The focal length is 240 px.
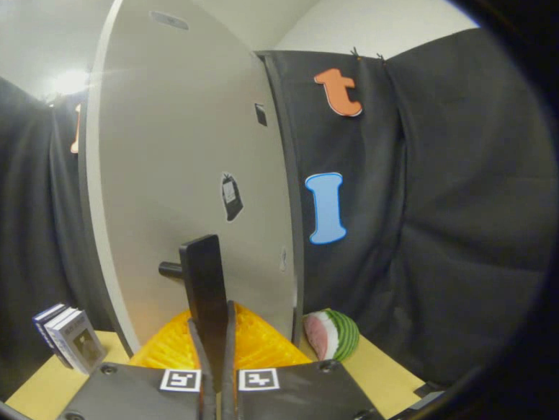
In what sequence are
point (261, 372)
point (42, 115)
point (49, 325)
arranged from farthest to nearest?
point (42, 115), point (49, 325), point (261, 372)

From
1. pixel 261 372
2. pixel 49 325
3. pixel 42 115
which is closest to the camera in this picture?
pixel 261 372

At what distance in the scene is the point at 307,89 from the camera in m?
0.829

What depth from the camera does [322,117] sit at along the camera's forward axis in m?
0.847

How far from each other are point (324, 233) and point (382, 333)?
686 millimetres

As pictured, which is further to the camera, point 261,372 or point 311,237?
point 311,237

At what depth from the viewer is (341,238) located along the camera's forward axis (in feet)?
2.956

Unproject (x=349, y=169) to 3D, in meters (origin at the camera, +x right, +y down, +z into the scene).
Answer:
(0.277, -0.177, 0.884)

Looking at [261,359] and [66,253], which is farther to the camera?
[66,253]

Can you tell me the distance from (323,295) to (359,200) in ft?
1.486

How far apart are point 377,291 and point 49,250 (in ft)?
4.544

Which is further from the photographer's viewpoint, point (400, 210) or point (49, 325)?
point (400, 210)

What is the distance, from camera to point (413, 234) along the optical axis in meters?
0.887

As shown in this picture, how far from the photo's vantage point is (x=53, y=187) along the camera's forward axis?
58.7cm

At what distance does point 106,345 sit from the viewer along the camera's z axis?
547mm

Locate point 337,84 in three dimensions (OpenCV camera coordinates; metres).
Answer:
(0.278, -0.589, 0.845)

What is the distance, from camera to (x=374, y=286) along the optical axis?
95.0 cm

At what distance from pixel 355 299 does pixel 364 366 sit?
44.7 cm

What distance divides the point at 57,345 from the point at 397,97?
164.3 centimetres

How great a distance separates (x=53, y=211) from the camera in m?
0.593

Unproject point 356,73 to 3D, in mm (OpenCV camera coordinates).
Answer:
(393, -685, 862)

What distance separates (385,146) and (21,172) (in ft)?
4.620

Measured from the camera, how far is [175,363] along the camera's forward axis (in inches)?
2.90
